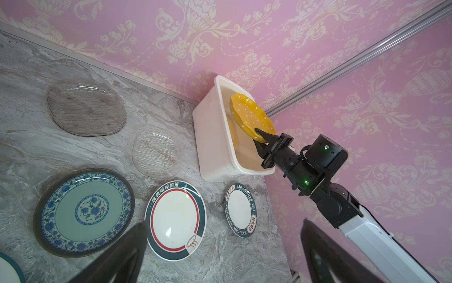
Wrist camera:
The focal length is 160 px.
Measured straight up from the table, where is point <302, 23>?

17.6 inches.

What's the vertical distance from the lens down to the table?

17.1 inches.

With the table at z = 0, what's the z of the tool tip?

14.0 inches.

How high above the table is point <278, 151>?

10.7 inches.

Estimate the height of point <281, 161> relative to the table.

10.7 inches.

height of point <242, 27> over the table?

12.6 inches.

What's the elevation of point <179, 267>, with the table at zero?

0.0 inches.

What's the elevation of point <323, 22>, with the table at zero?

19.6 inches.

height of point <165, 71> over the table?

2.1 inches.

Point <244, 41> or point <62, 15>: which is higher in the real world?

Point <244, 41>.

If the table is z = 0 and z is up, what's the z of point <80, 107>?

0.0 inches.

